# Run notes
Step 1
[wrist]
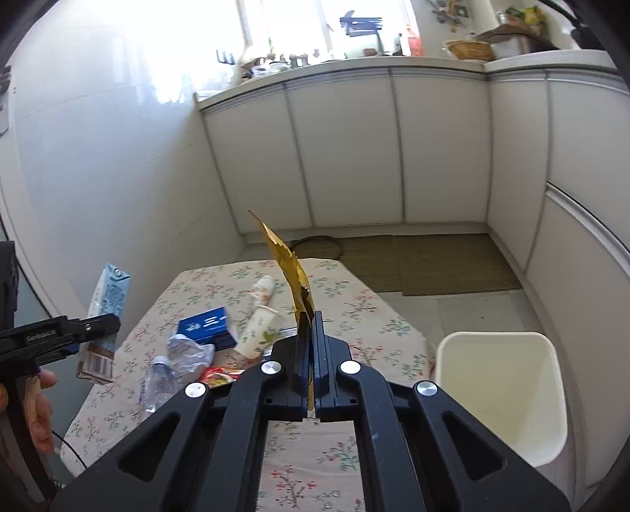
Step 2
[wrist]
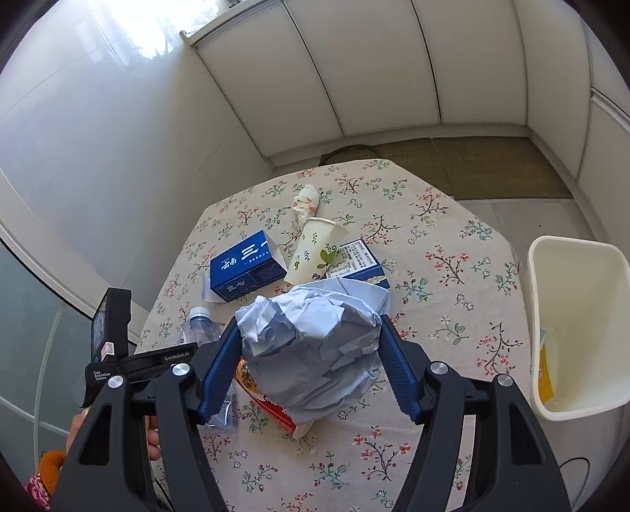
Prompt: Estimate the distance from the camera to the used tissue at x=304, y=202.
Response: 364 millimeters.

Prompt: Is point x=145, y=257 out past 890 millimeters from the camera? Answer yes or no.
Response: No.

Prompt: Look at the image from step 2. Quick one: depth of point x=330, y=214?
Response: 368 millimeters.

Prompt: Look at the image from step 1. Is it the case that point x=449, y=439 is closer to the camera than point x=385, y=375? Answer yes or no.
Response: Yes.

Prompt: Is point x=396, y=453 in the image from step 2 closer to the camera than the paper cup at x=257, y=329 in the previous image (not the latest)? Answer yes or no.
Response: Yes.

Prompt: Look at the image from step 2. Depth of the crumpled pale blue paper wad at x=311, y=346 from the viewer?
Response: 95 millimeters.

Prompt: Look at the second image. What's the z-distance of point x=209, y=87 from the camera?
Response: 722 millimeters.

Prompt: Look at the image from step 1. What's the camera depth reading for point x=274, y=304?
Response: 453 millimeters.

